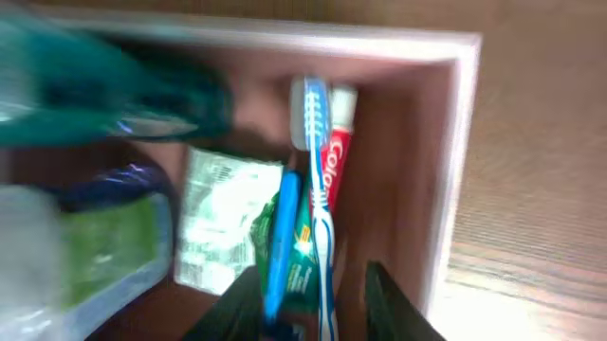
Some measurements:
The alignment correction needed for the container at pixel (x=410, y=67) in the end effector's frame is 4.4 centimetres to the right and 5.7 centimetres up.
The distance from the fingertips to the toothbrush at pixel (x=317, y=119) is 8.8 centimetres.
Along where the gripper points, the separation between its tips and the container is 5.8 centimetres.
